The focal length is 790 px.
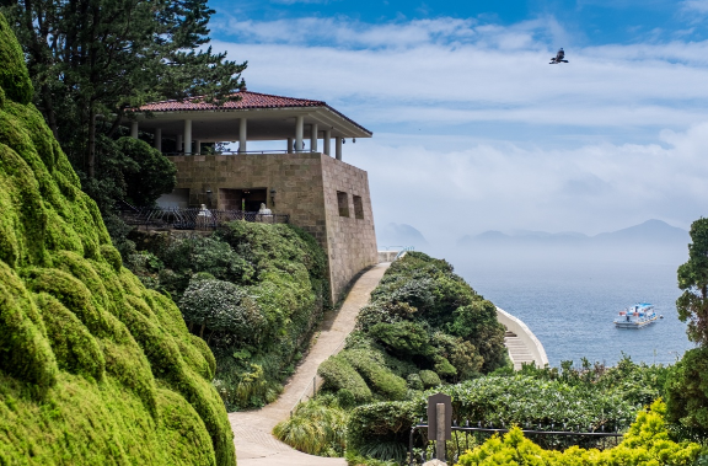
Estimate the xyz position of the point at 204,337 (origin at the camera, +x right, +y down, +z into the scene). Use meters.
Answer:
(-3.73, 2.61, 19.57)

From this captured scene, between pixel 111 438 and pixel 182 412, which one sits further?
pixel 182 412

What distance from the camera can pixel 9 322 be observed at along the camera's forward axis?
4.55 meters

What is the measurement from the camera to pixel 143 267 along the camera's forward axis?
20.8 meters

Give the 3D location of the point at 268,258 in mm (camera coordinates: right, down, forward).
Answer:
(-2616, 791, 24088)

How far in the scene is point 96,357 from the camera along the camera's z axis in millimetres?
5705

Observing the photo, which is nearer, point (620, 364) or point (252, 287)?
point (620, 364)

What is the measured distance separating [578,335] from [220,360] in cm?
5046

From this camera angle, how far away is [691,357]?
9.91 m

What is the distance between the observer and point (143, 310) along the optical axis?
7.62 meters

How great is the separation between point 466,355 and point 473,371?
62 cm

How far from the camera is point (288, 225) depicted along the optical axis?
1071 inches

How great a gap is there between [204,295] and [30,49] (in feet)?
24.9

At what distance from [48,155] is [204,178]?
2146cm

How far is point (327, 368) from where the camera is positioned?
19.9 metres

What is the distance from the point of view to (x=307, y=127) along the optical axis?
36.7m

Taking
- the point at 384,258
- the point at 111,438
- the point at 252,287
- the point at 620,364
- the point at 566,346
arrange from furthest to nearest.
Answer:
the point at 566,346
the point at 384,258
the point at 252,287
the point at 620,364
the point at 111,438

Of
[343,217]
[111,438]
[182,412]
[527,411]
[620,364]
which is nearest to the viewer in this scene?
[111,438]

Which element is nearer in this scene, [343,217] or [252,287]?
[252,287]

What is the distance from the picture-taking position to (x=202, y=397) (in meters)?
7.31

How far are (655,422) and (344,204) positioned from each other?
22.2 meters

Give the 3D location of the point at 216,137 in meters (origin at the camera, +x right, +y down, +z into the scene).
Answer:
(-6.43, -4.49, 36.94)

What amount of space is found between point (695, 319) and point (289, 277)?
1477 cm
